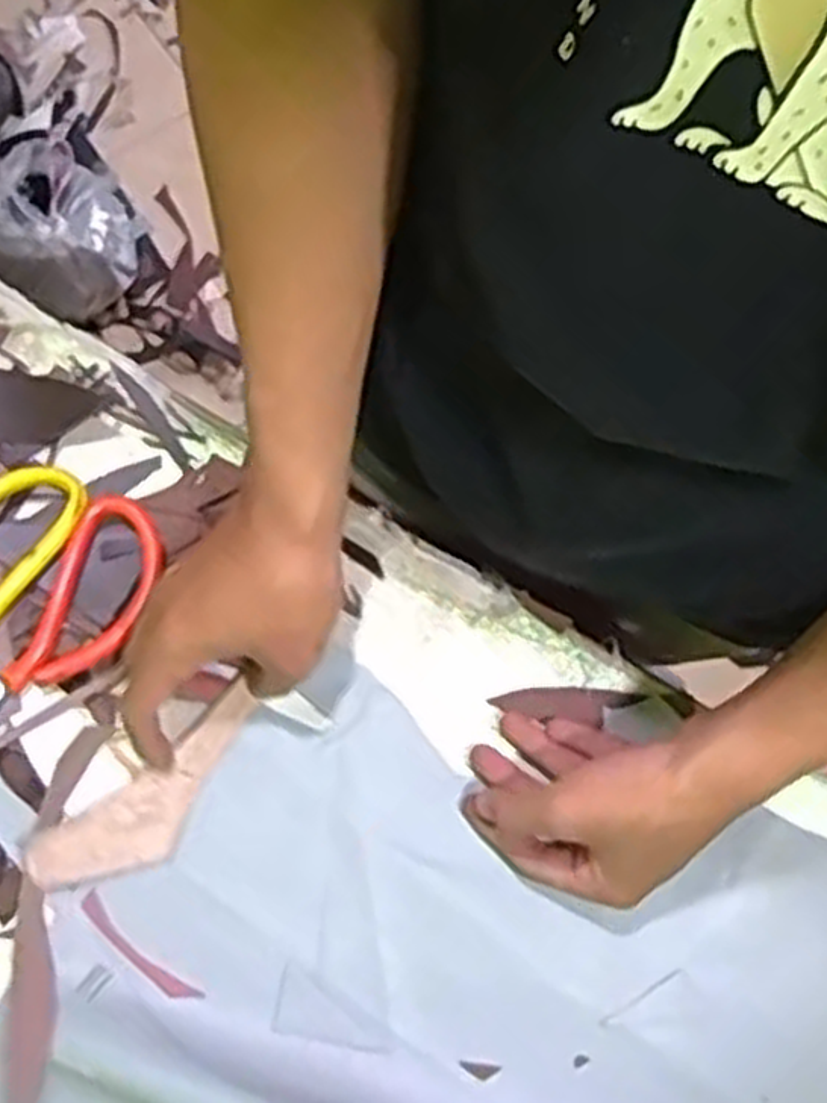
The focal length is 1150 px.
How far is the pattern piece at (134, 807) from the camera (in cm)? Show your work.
Edge pixels: (26, 876), (245, 681)
Physical size: about 14.4 cm
Size in pixels = sqrt((245 - 26)^2 + (876 - 681)^2) = 293 px
Depth = focal length * physical size / size in pixels = 1150 * 14.4 / 293 = 56.5 cm
